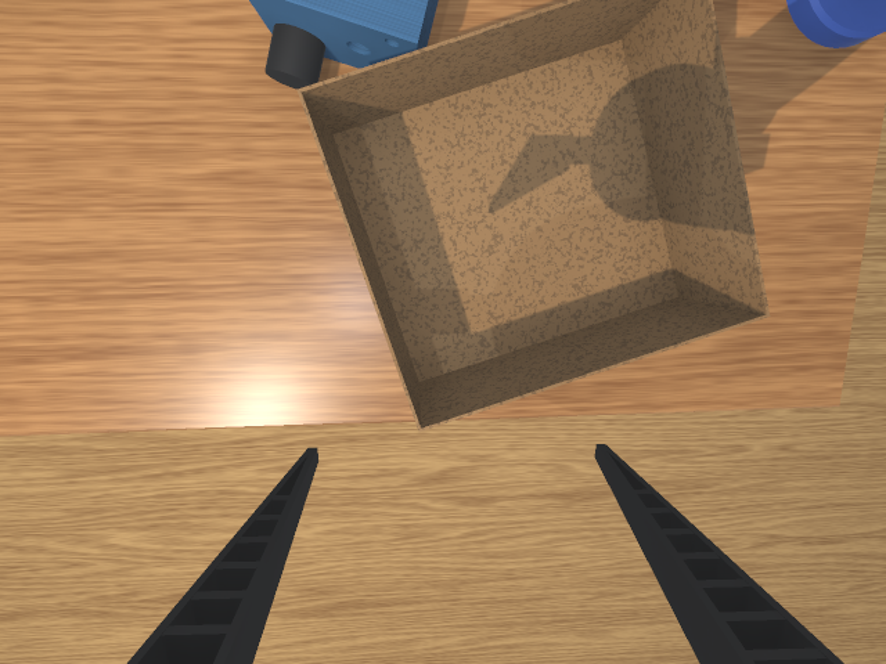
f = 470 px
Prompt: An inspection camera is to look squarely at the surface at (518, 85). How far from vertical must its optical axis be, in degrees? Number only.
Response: 0

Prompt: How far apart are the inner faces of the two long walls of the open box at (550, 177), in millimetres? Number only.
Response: 193

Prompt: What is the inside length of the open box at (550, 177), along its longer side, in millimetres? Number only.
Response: 215

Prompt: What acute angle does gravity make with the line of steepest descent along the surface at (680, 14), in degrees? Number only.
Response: 0

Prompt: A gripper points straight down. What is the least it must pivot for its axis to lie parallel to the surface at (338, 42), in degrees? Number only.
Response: 0

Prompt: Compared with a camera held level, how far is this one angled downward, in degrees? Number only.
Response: 79

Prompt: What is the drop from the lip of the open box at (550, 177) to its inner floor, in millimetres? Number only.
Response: 94

